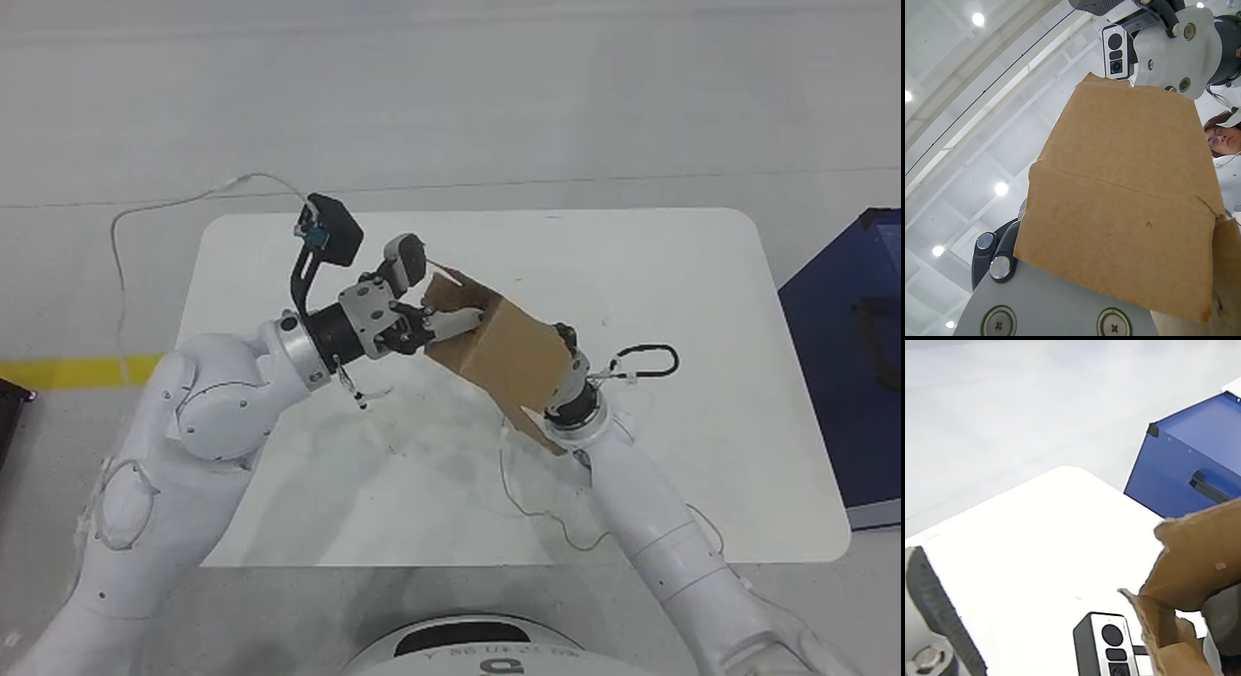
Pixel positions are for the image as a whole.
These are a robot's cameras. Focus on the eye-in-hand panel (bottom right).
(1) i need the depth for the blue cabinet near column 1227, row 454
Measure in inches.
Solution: 30.3
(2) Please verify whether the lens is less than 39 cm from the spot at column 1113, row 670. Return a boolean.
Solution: True
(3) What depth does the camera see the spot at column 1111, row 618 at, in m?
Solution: 0.259
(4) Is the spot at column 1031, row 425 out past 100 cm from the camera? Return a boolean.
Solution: True
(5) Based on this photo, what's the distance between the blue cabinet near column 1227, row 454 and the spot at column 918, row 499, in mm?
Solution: 1300
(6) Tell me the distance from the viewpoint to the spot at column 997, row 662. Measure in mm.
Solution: 418
